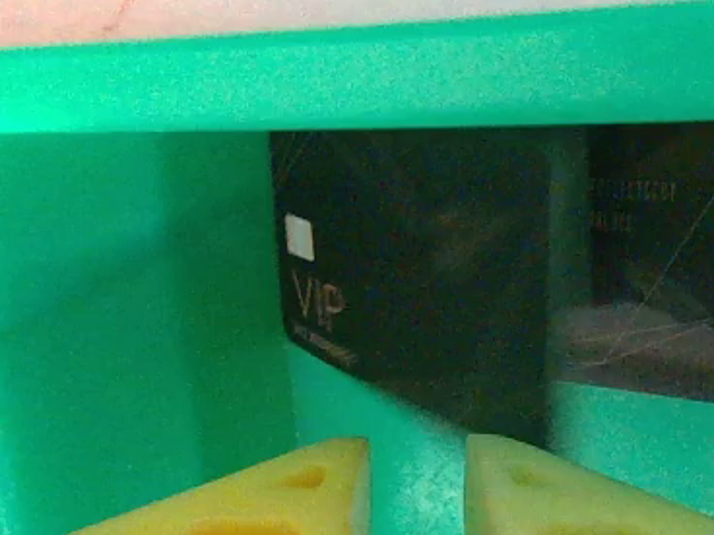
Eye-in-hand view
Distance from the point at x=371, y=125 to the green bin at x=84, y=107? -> 3.5 cm
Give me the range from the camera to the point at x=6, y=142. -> 10.5 cm
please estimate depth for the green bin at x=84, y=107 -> 8.8 cm
